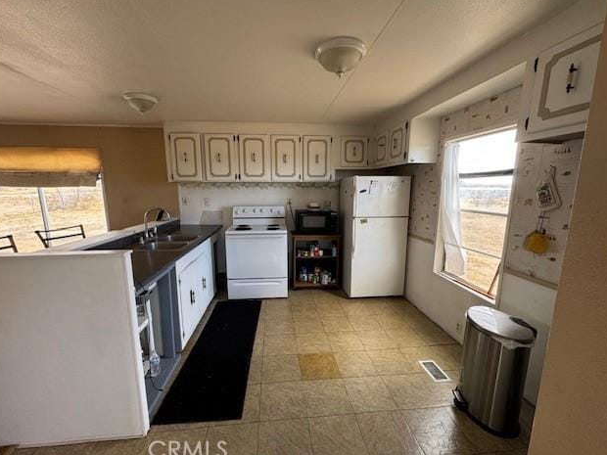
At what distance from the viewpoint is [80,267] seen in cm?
123

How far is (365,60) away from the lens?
5.65ft

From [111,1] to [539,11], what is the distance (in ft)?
6.66

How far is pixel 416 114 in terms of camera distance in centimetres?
248

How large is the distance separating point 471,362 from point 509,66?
1802mm

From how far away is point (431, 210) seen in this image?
269 cm

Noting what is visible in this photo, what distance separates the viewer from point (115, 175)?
11.2ft

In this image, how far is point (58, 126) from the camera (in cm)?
322

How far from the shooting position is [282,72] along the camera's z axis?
188 centimetres

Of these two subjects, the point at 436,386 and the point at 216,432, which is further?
the point at 436,386

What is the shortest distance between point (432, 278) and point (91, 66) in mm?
3393

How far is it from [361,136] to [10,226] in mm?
4824

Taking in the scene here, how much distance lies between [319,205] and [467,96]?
213cm

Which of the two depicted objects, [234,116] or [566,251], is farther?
[234,116]

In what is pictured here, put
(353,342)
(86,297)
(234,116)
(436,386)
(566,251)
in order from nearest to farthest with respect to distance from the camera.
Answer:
(566,251) → (86,297) → (436,386) → (353,342) → (234,116)

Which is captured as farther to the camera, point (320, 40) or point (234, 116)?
point (234, 116)

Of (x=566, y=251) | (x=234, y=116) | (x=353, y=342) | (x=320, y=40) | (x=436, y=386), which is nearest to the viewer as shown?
(x=566, y=251)

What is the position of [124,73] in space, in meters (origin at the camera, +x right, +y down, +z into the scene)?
(-1.31, -1.13, 1.84)

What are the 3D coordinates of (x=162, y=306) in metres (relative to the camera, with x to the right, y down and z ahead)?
(-1.10, 0.62, 1.94)

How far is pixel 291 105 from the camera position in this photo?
8.54ft

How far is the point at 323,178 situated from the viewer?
338 centimetres

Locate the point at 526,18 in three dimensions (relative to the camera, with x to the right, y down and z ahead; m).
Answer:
(1.12, -1.06, 1.30)

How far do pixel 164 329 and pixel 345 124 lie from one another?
3.07 metres
